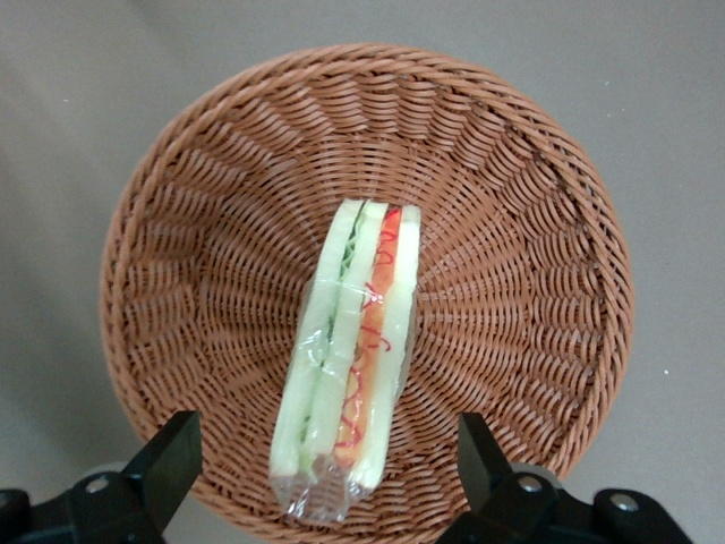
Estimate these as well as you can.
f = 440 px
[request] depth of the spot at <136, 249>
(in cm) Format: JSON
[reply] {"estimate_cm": 24.6}
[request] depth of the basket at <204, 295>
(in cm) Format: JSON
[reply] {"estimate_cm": 28.6}
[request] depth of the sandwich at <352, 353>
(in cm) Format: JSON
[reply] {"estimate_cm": 19.8}
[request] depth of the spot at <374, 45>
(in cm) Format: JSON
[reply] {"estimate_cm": 22.0}
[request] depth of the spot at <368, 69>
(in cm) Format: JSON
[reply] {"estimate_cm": 22.2}
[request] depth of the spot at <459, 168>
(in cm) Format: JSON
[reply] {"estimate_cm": 26.9}
